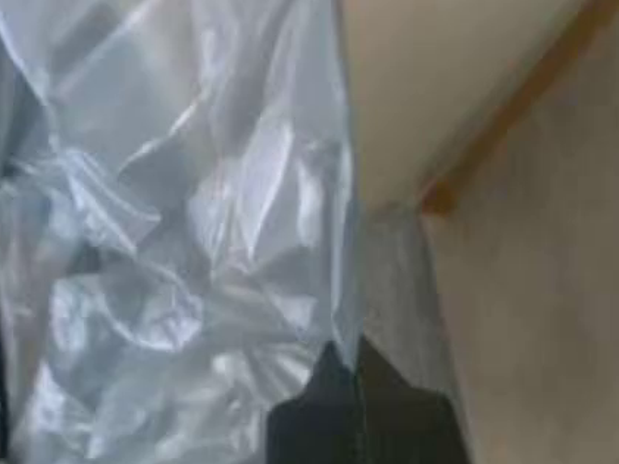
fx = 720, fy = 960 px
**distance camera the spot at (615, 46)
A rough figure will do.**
60 cm

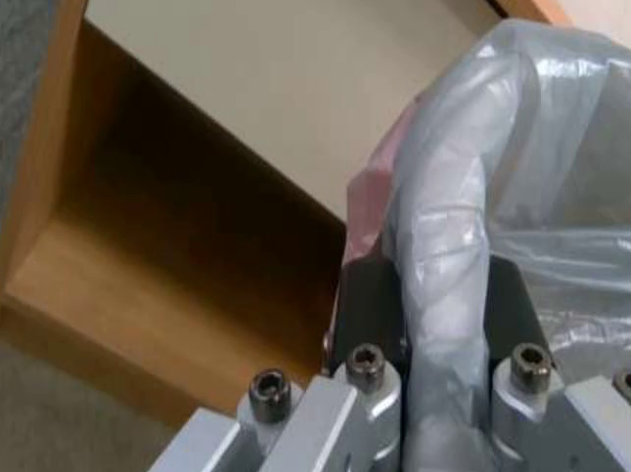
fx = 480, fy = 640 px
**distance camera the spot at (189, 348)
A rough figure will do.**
47 cm

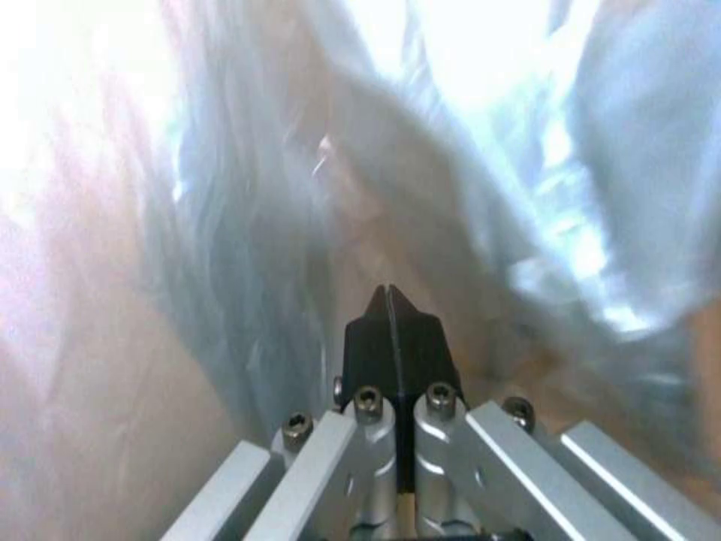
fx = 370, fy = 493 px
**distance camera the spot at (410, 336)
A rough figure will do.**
11 cm

